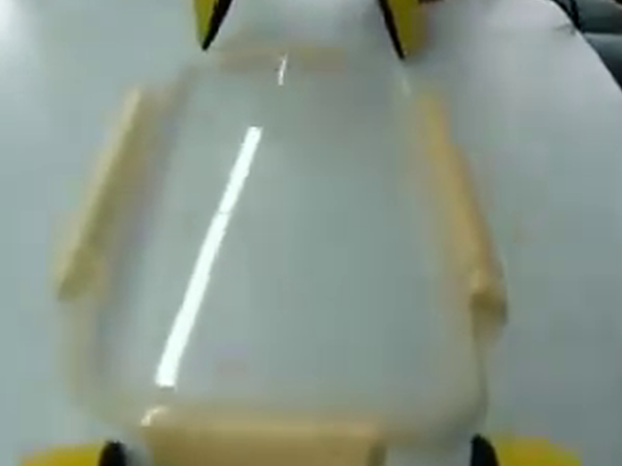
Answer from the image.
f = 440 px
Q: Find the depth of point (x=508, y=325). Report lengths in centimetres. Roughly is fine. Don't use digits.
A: fifteen centimetres
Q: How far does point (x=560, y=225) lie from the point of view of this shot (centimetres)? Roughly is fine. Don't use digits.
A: eighteen centimetres
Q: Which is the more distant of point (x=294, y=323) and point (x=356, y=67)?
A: point (x=356, y=67)
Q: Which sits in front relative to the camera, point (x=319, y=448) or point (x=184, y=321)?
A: point (x=319, y=448)
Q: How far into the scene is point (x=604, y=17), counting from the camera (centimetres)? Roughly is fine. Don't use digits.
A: eighty-three centimetres
